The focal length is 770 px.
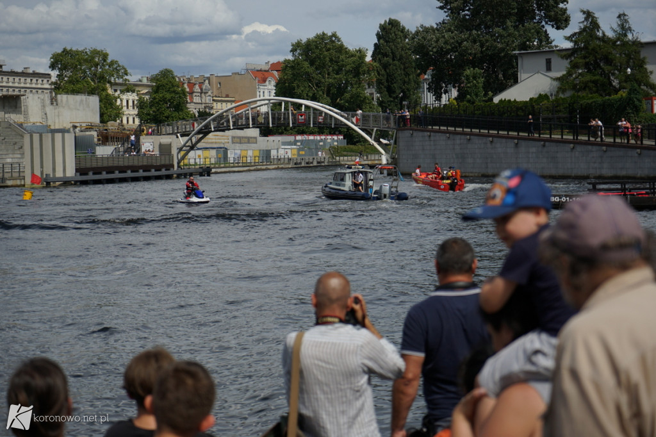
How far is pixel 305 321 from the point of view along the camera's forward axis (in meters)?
14.2

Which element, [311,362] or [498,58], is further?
[498,58]

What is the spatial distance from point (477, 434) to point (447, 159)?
5576cm

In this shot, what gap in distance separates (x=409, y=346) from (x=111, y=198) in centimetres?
4401

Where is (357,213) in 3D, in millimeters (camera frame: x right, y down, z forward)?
(1373, -256, 36125)

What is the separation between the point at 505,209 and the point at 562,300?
1.43 ft

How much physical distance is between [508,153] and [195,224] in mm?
27714

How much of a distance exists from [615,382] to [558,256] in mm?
426

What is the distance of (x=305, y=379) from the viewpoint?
4484mm

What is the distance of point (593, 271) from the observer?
2.25m

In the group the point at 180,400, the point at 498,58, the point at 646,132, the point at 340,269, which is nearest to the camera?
the point at 180,400

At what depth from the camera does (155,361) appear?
13.0 ft

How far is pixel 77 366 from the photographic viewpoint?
11688 mm

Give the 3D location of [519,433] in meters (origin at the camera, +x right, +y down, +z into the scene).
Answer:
(0.69, 0.78, 2.77)

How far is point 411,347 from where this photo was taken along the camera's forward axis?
15.3ft

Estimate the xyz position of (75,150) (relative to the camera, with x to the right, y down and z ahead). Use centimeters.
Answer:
(-2480, -671, 7544)

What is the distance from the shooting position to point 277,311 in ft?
50.1

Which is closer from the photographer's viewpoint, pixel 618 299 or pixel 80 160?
pixel 618 299

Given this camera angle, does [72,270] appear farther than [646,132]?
No

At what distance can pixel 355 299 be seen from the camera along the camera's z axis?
4.72m

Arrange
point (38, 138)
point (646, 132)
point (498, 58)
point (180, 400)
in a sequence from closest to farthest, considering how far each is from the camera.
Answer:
point (180, 400), point (646, 132), point (38, 138), point (498, 58)

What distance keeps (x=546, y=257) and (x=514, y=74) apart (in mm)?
79705

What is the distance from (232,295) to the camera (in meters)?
17.3
